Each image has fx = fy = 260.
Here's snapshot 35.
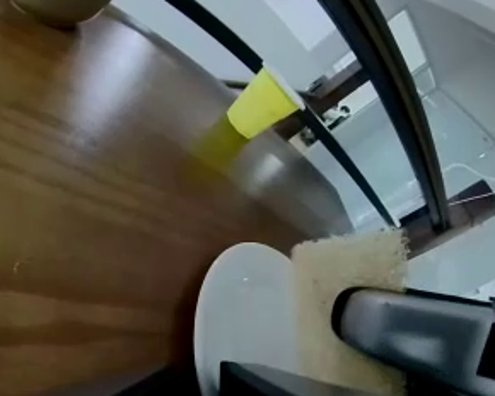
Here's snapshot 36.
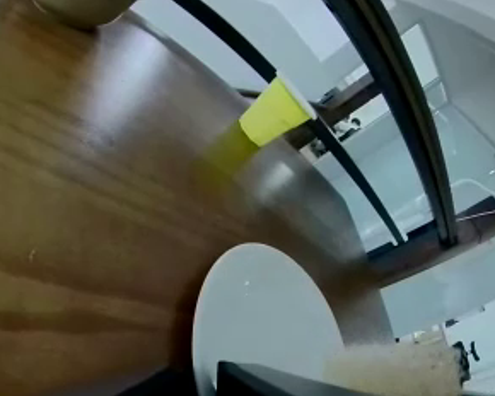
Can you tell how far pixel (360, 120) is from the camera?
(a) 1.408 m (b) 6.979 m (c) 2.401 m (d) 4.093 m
d
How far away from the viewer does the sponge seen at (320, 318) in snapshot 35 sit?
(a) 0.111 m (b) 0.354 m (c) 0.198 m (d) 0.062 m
a
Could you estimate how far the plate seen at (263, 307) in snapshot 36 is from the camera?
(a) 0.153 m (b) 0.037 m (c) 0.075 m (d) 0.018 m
a
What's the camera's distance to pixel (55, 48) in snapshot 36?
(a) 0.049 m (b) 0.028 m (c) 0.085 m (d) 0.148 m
d
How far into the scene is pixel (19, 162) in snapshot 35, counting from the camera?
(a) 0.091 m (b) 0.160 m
a
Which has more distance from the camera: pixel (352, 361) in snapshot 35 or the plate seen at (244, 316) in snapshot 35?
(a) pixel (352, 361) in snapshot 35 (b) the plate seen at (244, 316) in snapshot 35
b
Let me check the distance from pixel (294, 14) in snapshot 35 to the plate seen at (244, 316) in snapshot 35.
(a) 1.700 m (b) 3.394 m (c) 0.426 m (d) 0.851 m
b
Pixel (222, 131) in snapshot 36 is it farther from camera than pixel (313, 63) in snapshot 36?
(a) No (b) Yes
a
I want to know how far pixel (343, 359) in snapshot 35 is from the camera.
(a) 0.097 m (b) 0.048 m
a
